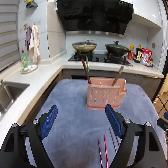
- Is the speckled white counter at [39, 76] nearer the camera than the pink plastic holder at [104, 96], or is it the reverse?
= pink plastic holder
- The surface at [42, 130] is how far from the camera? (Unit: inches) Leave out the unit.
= 2.4
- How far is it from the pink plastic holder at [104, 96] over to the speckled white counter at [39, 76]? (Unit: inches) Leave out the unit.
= 19.9
